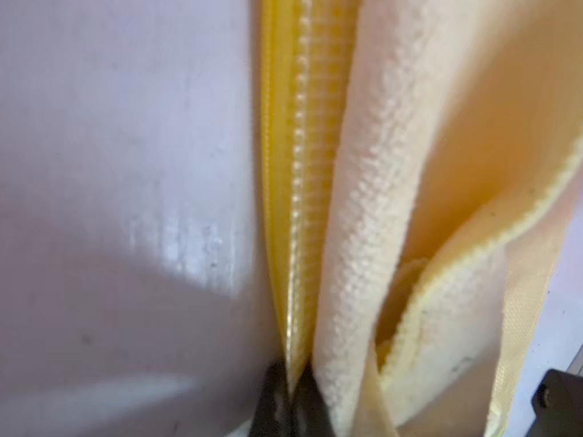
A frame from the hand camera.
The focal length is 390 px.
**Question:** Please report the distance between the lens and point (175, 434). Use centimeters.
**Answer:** 8.5 cm

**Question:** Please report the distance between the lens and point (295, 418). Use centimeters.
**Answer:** 8.1 cm

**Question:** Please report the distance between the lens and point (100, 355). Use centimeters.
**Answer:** 6.6 cm

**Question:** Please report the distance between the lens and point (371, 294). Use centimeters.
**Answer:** 8.1 cm

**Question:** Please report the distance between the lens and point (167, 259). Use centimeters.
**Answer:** 6.7 cm

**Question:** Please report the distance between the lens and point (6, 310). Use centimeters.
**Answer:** 5.3 cm

